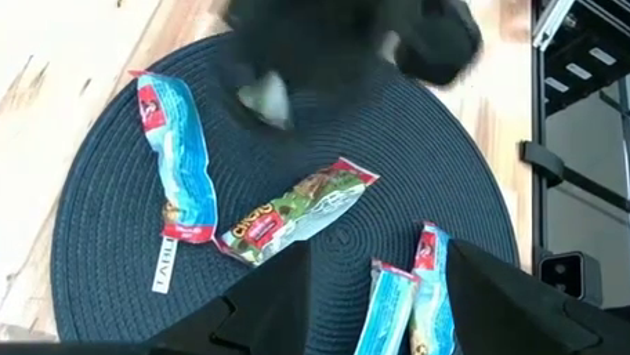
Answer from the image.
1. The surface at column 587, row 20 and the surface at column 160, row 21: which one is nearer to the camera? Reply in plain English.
Looks like the surface at column 160, row 21.
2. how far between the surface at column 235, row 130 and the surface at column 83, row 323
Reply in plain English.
16.3 centimetres or so.
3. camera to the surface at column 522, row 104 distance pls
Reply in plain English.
The depth is 50.5 centimetres.
